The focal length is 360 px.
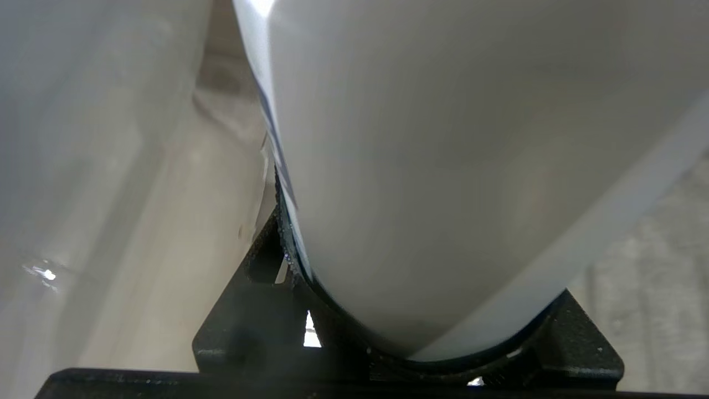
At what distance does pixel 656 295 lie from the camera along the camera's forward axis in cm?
43.9

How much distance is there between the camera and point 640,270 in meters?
0.45

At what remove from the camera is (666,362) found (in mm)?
412

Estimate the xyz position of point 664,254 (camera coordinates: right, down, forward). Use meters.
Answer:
(0.403, 0.070, 0.460)

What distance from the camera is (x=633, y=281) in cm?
44.2

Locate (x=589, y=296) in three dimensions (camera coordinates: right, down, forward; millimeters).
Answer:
(283, 115, 429)

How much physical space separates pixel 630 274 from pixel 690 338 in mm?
95

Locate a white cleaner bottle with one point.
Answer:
(443, 167)

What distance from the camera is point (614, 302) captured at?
430 millimetres

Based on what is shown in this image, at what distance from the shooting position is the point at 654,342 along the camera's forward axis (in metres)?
0.42

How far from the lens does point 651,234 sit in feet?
1.53

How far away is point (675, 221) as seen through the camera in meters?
0.48
